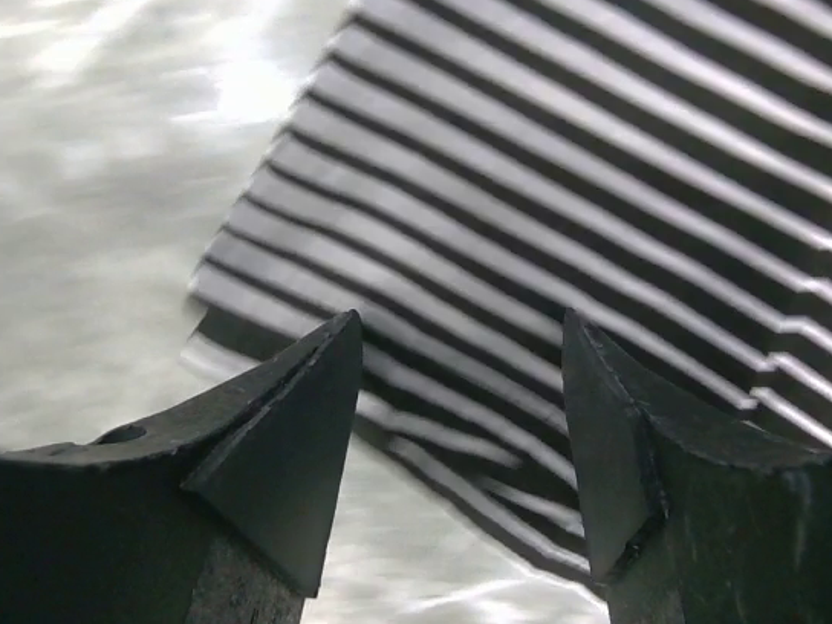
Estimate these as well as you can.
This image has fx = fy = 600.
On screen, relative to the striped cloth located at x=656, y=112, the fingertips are lower.
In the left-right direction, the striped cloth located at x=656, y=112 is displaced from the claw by 45 millimeters to the right.
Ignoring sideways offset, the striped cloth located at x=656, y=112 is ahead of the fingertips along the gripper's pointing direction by 32 millimeters.
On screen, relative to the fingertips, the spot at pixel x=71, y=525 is lower.
